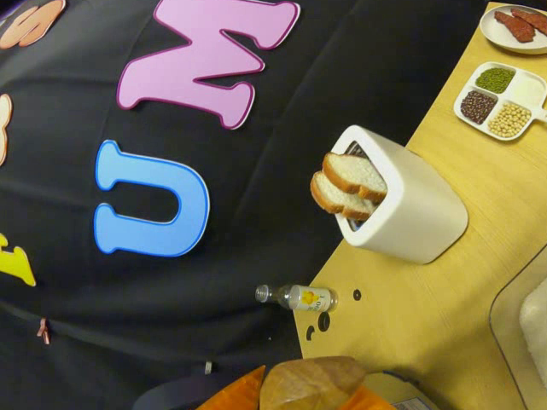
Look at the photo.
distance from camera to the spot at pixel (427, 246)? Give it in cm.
~35 cm
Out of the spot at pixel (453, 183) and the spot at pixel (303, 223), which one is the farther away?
The spot at pixel (303, 223)
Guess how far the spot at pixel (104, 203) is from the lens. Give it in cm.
~58 cm
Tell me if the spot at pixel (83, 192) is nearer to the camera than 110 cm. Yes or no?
Yes
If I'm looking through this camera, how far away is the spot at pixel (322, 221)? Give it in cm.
~69 cm
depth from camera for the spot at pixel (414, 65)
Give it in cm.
~50 cm
